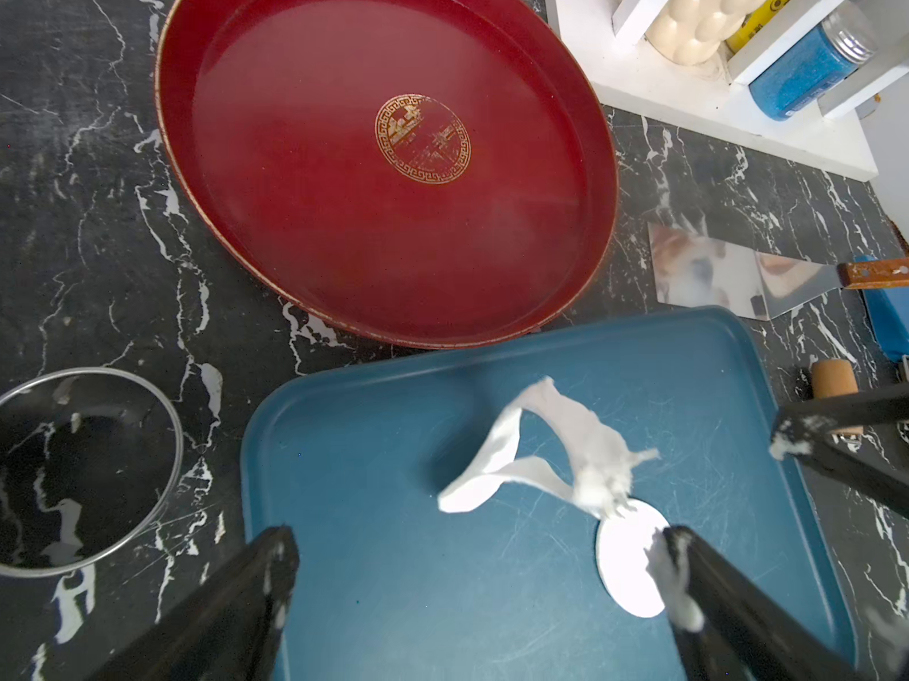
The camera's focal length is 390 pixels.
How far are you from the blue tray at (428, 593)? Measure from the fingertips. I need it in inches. About 5.5 inches straight-line.
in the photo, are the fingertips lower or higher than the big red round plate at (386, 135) In the photo, the fingertips appear lower than the big red round plate at (386, 135).
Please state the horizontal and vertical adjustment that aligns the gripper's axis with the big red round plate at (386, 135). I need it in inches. It's 2.6 inches to the left and 3.1 inches up in the gripper's frame.
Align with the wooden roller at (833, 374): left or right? Pretty sure it's right.
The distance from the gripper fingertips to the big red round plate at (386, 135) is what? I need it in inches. About 10.1 inches.
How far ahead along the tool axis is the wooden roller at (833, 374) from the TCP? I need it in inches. 8.8 inches more.
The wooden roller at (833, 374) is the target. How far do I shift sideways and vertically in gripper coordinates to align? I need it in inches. To center the wooden roller at (833, 374) on the tool axis, the gripper moves 12.3 inches to the right and 3.9 inches down.
